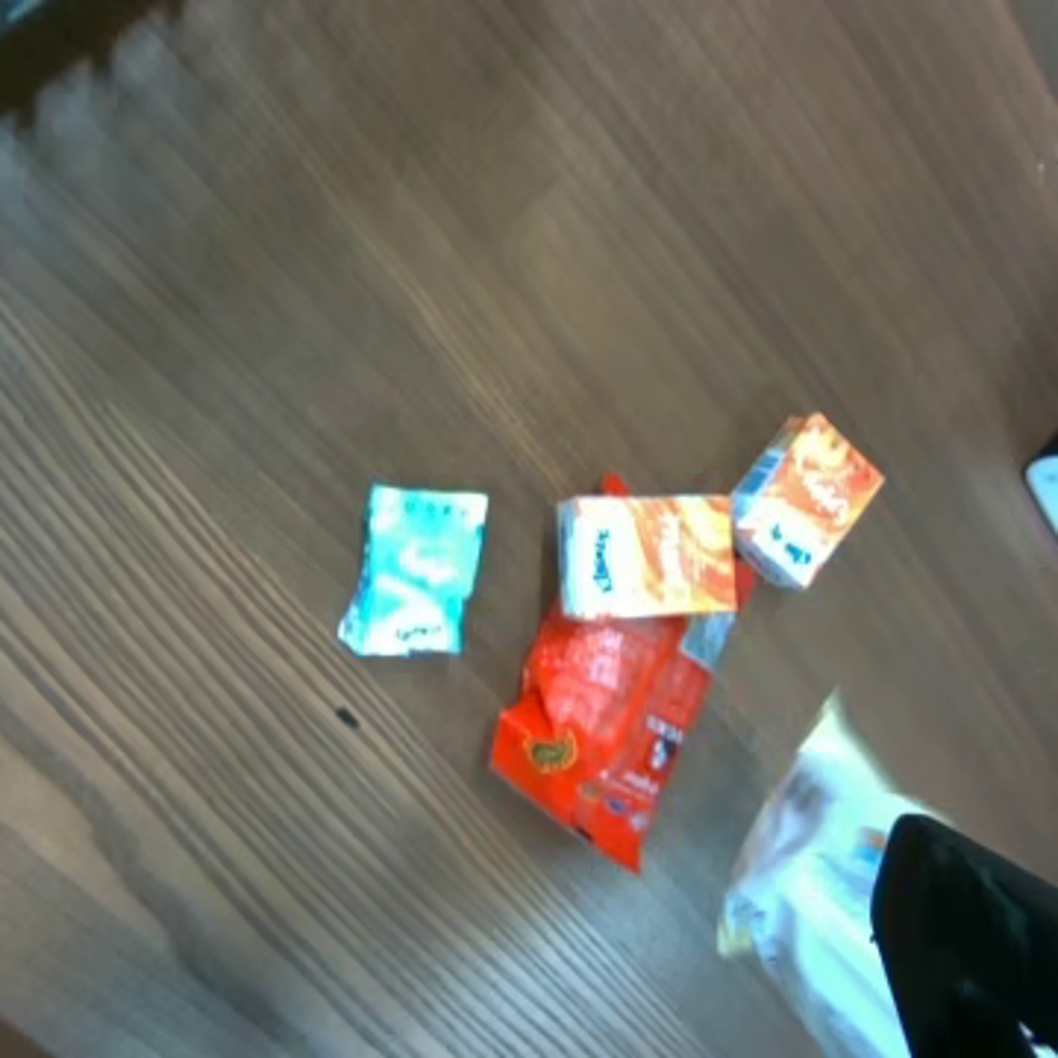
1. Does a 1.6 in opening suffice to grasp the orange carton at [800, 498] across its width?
No.
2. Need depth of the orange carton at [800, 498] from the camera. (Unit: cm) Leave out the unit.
46.7
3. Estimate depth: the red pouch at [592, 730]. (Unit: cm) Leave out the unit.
43.2
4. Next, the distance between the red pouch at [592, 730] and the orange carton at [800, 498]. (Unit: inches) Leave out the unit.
6.2
